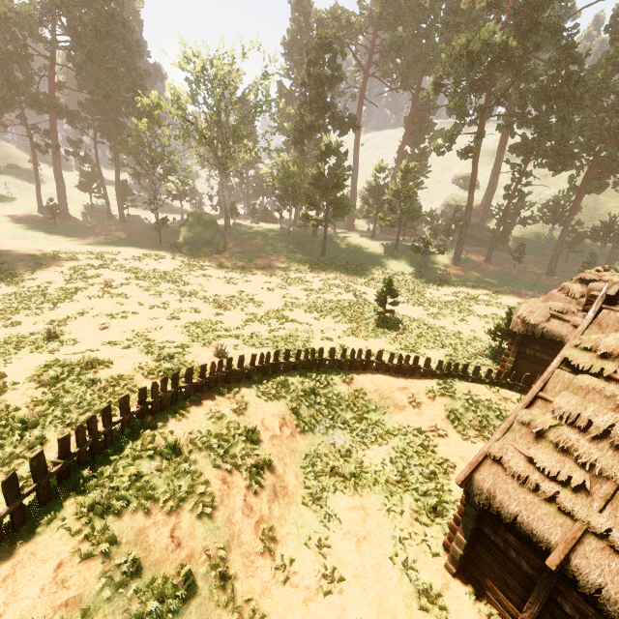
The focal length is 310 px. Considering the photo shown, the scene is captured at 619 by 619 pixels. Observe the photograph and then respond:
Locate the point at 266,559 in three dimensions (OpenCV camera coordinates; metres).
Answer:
(-1.18, 6.85, 8.48)

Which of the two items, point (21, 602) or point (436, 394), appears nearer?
point (21, 602)

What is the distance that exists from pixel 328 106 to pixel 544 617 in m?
43.2

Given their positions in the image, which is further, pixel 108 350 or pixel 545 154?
pixel 545 154

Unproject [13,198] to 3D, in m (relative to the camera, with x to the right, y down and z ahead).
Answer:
(-46.00, -17.19, 48.03)

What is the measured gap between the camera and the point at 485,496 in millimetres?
7480

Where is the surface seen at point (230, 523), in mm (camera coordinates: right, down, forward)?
(-2201, 5981, 8641)

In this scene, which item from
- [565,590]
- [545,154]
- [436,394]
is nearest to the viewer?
[565,590]

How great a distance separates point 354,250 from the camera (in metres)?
43.7

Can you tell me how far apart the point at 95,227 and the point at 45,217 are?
260 inches

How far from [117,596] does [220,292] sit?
22361mm

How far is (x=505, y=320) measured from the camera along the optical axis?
19.1 meters

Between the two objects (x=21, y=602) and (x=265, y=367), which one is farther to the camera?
(x=265, y=367)

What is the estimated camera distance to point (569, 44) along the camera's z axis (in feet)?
109

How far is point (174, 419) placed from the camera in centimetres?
1053

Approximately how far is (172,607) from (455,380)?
14.3 meters

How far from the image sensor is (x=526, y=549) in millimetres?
7105

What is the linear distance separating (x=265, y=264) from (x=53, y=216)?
100 ft

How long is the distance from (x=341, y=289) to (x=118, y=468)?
24431 mm

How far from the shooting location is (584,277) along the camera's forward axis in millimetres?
15375

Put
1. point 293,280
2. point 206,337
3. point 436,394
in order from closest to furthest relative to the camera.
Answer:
point 436,394 → point 206,337 → point 293,280

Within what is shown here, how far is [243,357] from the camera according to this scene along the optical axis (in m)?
13.4

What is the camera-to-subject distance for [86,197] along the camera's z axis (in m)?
59.7
